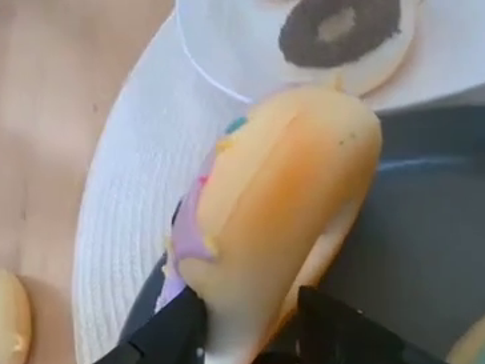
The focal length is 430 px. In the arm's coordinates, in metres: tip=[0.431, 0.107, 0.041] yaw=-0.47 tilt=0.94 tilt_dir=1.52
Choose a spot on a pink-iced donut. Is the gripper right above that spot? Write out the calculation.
Pink-iced donut: pixel (286, 200)
Spot straight below the gripper: (255, 312)
Offset right in the picture ~ 0.018 m
Offset up in the picture ~ 0.015 m
Picture right, in the arm's axes = (cos(yaw), sin(yaw)) = (cos(-0.47), sin(-0.47)) = (0.892, -0.453)
Picture up, in the arm's axes = (-sin(yaw), cos(yaw)) = (0.453, 0.892)
Move = offset right * picture right + offset up * picture up = 0.018 * (0.892, -0.453) + 0.015 * (0.453, 0.892) = (0.023, 0.005) m
Goal = tip + move = (0.431, 0.107) + (0.023, 0.005) = (0.454, 0.112) m
Distance to move = sqrt(0.023**2 + 0.005**2) = 0.024 m
Lined up (within 0.02 m)? 0.024 >= 0.02, so no
